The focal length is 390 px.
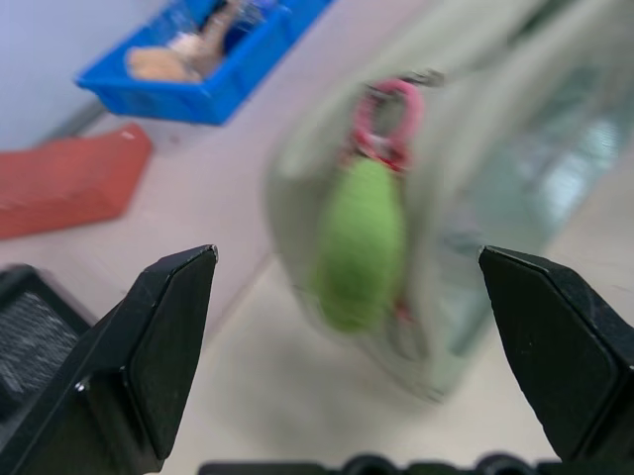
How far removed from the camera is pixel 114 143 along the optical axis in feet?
1.37

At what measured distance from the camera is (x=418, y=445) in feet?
0.67

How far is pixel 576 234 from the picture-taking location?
0.25m

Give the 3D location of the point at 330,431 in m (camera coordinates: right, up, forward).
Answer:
(0.008, -0.109, 0.220)

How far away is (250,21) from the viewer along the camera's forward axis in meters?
0.51

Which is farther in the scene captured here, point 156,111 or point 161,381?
point 156,111

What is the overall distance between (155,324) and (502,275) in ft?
0.26

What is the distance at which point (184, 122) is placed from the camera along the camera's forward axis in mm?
474

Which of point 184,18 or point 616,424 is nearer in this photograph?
point 616,424

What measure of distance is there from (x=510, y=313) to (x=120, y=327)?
0.269ft

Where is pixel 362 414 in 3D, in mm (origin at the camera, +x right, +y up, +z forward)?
(26, -99, 221)

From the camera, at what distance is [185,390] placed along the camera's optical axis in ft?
0.26

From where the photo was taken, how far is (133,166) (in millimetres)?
419

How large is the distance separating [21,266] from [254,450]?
0.894ft

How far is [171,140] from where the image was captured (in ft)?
1.52

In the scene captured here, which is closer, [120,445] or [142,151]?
[120,445]

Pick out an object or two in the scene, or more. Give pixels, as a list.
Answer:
- green plush keychain (359, 244)

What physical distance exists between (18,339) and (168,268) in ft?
0.98
